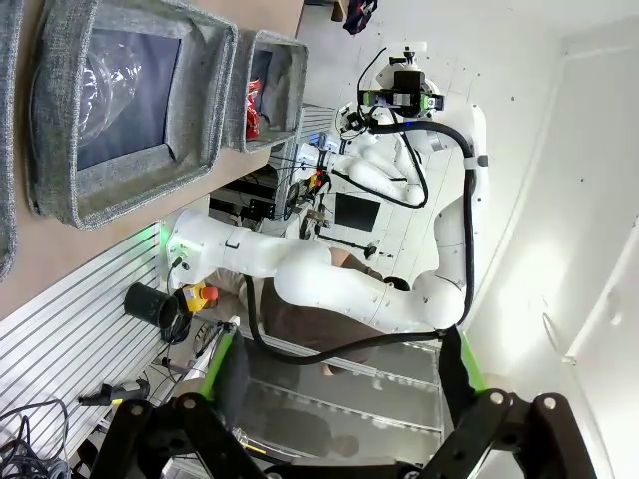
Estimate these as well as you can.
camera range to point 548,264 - 2.49 m
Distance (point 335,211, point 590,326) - 2.08 m
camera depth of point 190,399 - 0.10 m
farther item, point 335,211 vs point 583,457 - Point 335,211
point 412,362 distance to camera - 3.83 m
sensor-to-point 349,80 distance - 3.30 m
